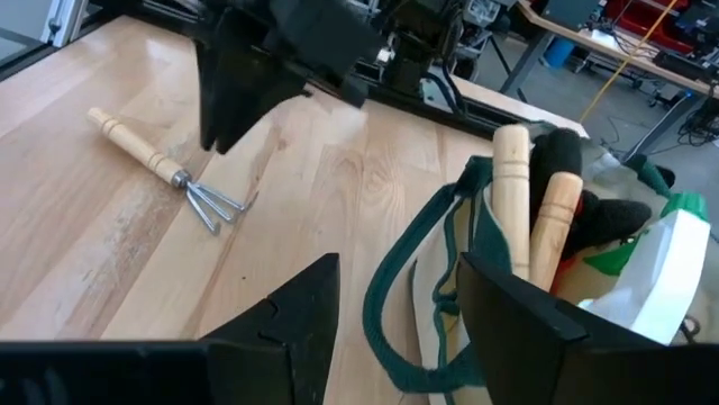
[request] Which sits in front relative to the camera, point (119, 146) or point (634, 115)?
[reply] point (119, 146)
[request] How far does point (129, 294) lie from the point of view of this shot?
[reply] around 225 millimetres
[request] Can you tell me whether point (410, 108) or point (557, 350) is closer to the camera?
[reply] point (557, 350)
[request] How far do you reckon point (561, 134) is from point (237, 34)?
[reply] around 195 millimetres
